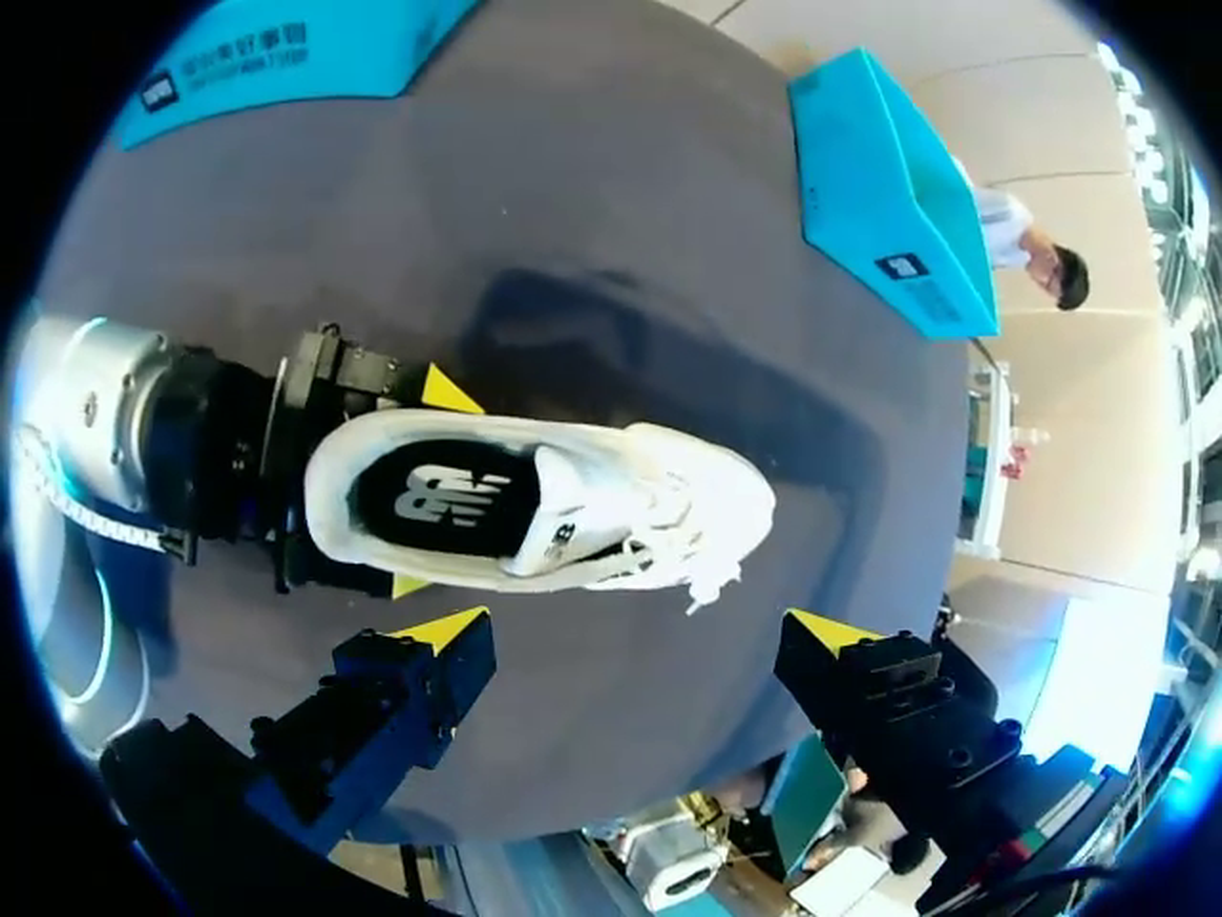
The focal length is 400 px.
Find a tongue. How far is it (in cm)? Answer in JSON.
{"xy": [583, 514], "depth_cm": 15.9}
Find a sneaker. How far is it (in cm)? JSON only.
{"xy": [506, 505], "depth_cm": 21.0}
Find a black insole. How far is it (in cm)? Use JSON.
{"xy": [440, 495], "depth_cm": 18.9}
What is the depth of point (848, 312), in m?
0.399
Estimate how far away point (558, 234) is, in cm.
23.9
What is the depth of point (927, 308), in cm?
42.1
